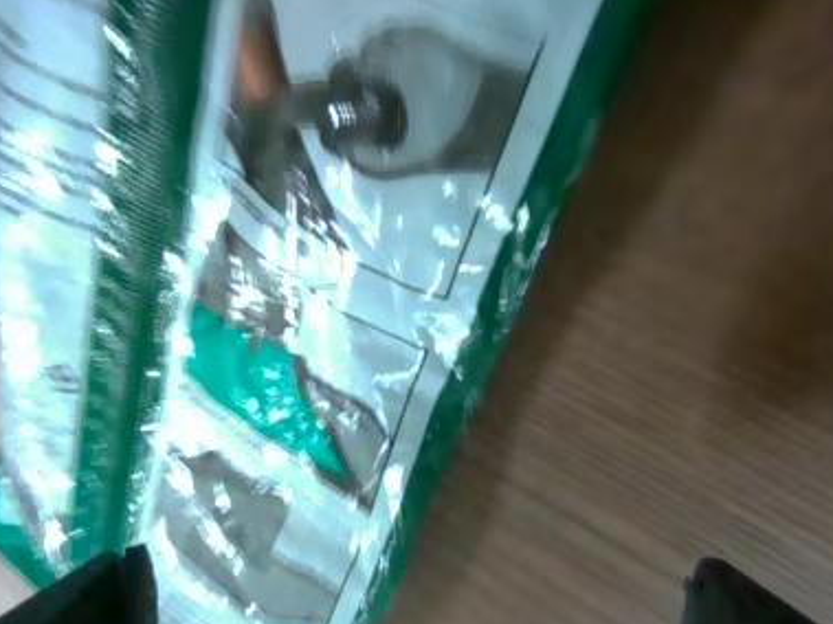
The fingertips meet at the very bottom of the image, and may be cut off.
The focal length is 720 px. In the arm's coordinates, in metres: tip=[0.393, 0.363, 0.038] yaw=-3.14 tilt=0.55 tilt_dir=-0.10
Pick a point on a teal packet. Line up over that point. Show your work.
Teal packet: pixel (286, 119)
Going straight down, the gripper lands at: (521, 460)
Gap right in the picture ≈ -0.038 m
Gap up in the picture ≈ 0.057 m
Picture right, in the arm's axes = (cos(yaw), sin(yaw)) = (cos(-3.14), sin(-3.14)) = (-1.000, -0.002)
Picture up, in the arm's axes = (-sin(yaw), cos(yaw)) = (0.002, -1.000)
Move = gap right * picture right + gap up * picture up = -0.038 * (-1.000, -0.002) + 0.057 * (0.002, -1.000) = (0.038, -0.057) m
Target = tip + move = (0.393, 0.363) + (0.038, -0.057) = (0.431, 0.306) m
Length of the move = sqrt(0.038^2 + (-0.057)^2) = 0.069 m
Lined up to begin with (within 0.02 m)? 0.069 >= 0.02, so no
